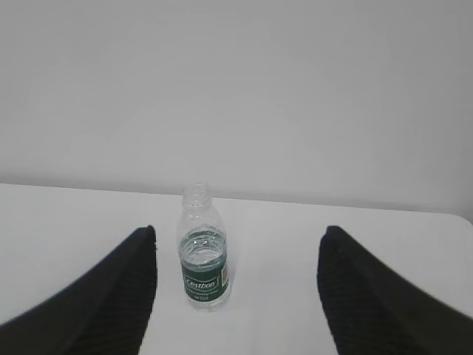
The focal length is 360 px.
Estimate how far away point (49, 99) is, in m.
0.617
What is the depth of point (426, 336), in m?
0.063
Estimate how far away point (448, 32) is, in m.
0.453
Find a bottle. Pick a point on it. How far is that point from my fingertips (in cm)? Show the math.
Where the fingertips would meet: pixel (234, 239), depth ≈ 12.1 cm
Bottle: pixel (201, 229), depth ≈ 41.5 cm
Forward = object depth - fingertip depth = 41.5 - 12.1 = 29.4 cm
Right of the fingertips ≈ -4.1 cm
Down from the fingertips ≈ 5.0 cm
Total distance = sqrt(forward^2 + right^2 + down^2) = sqrt(29.4^2 + (-4.1)^2 + 5.0^2) = 30.1 cm
